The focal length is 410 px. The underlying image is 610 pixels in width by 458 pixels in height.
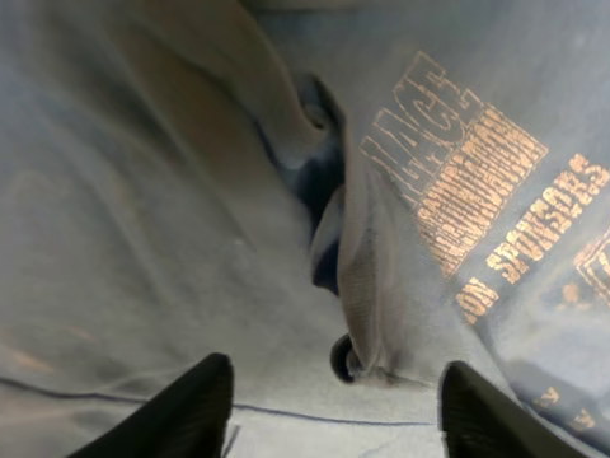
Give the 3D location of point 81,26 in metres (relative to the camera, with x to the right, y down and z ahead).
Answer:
(-0.049, -0.045, 0.096)

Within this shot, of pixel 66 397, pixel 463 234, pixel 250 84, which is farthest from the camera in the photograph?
pixel 66 397

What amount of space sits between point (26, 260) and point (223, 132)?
0.069m

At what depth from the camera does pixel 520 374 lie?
5.99 inches

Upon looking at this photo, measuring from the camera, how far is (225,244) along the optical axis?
0.401 ft

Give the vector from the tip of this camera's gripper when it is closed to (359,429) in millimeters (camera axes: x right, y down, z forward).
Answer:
(14, 45, 65)

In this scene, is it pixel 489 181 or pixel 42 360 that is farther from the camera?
pixel 42 360

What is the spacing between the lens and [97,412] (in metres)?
0.152

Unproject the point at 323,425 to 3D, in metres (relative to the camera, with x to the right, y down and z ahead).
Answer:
(0.007, 0.076, 0.159)

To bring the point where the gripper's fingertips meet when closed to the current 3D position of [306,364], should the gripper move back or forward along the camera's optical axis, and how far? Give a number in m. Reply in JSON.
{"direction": "forward", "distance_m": 0.048}

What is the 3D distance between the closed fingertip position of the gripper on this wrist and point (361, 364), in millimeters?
46

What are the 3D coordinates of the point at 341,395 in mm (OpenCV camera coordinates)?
(13, 61, 151)

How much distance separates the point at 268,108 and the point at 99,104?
0.040 meters

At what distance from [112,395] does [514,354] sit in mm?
145

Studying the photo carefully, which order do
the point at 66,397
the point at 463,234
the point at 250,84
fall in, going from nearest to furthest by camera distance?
the point at 250,84, the point at 463,234, the point at 66,397

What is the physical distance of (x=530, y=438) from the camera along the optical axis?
5.7 cm

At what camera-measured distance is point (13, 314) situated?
0.131 meters

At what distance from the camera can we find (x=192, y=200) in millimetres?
115

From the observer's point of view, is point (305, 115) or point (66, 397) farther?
point (66, 397)

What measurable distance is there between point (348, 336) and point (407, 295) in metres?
0.025

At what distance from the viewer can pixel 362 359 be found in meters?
0.133

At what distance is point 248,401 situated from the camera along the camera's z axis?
15.2 cm

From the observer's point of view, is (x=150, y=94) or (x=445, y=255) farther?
(x=445, y=255)

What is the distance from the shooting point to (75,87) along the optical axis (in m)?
0.101

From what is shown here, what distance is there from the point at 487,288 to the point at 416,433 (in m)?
0.073

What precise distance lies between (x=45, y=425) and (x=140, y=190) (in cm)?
10.3

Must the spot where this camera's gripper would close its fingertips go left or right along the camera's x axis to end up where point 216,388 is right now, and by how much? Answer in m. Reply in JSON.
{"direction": "left", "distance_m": 0.025}
